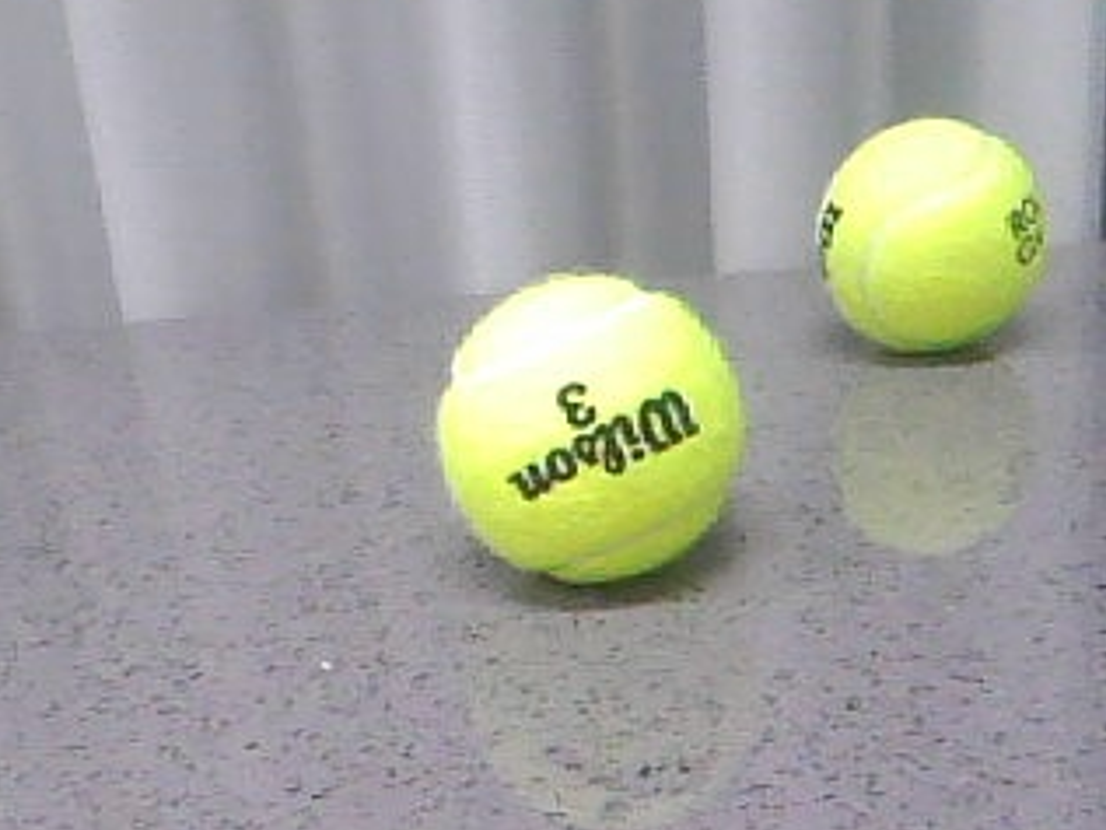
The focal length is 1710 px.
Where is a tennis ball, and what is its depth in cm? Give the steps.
Location: (593, 404)
Edges: (445, 385), (733, 472)
Apparent size = √((733 - 445)² + (472 - 385)²) = 301 px
Real size ≈ 6.6 cm
Distance = focal length · real size / apparent size = 1710 · 6.6 / 301 = 37.5 cm
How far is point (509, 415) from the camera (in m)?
0.364
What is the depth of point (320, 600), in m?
0.403
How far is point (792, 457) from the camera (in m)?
0.459
